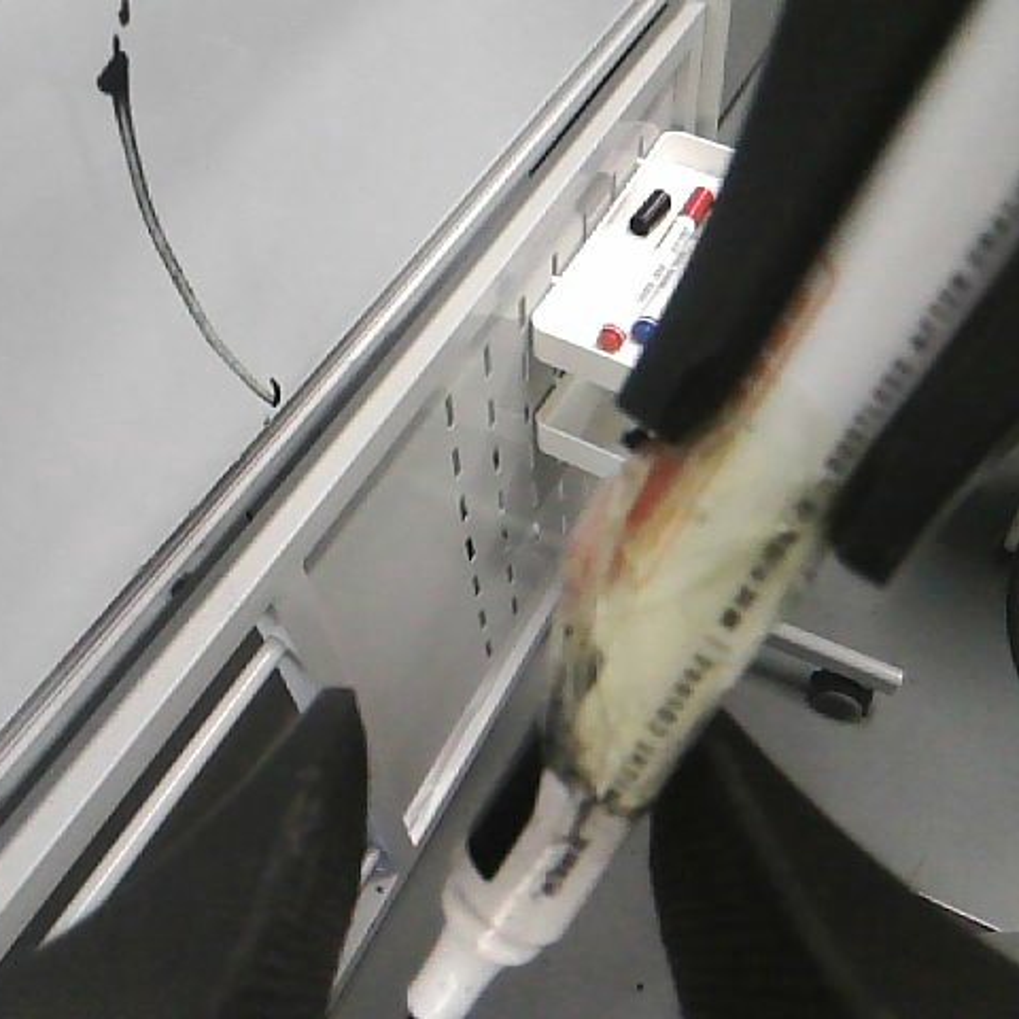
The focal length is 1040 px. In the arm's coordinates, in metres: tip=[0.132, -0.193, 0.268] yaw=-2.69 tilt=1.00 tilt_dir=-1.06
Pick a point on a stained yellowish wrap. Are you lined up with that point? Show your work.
Stained yellowish wrap: at (701, 597)
Spot straight below the gripper: (509, 764)
Gap right in the picture ≈ 0.019 m
Gap up in the picture ≈ 0.005 m
Picture right, in the arm's axes = (cos(yaw), sin(yaw)) = (cos(-2.69), sin(-2.69)) = (-0.900, -0.436)
Picture up, in the arm's axes = (-sin(yaw), cos(yaw)) = (0.436, -0.900)
Move = gap right * picture right + gap up * picture up = 0.019 * (-0.900, -0.436) + 0.005 * (0.436, -0.900) = (-0.015, -0.013) m
New position = tip + move = (0.132, -0.193) + (-0.015, -0.013) = (0.117, -0.206) m
Distance to move = sqrt((-0.015)^2 + (-0.013)^2) = 0.01985 m
Lined up (within 0.02 m)? 0.01985 < 0.02, so yes
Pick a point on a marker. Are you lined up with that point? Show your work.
Marker: at (512, 890)
Spot straight below the gripper: (509, 764)
Gap right in the picture ≈ 0.001 m
Gap up in the picture ≈ -0.013 m
Picture right, in the arm's axes = (cos(yaw), sin(yaw)) = (cos(-2.69), sin(-2.69)) = (-0.900, -0.436)
Picture up, in the arm's axes = (-sin(yaw), cos(yaw)) = (0.436, -0.900)
Move = gap right * picture right + gap up * picture up = 0.001 * (-0.900, -0.436) + (-0.013) * (0.436, -0.900) = (-0.007, 0.011) m
New position = tip + move = (0.132, -0.193) + (-0.007, 0.011) = (0.125, -0.182) m
Distance to move = sqrt((-0.007)^2 + 0.011^2) = 0.013 m
Lined up (within 0.02 m)? 0.013 < 0.02, so yes
